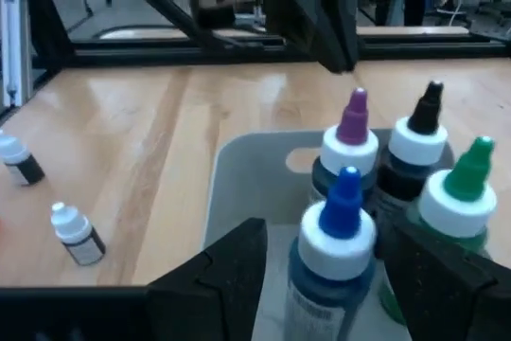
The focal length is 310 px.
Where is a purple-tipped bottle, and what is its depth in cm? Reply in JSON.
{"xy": [351, 145], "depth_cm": 14.4}
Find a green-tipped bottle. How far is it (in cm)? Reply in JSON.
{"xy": [454, 209], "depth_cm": 11.9}
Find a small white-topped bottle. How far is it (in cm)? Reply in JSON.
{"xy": [76, 231], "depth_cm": 18.7}
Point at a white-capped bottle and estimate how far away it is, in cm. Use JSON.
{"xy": [25, 170], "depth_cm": 25.3}
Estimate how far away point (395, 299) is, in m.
0.170
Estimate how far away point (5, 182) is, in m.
0.263
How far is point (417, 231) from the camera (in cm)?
8.9
